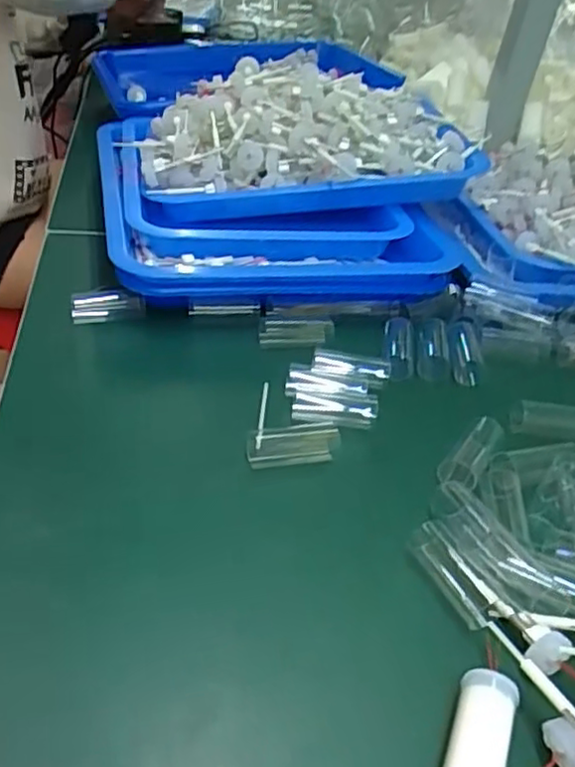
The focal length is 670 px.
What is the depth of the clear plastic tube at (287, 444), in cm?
37.7
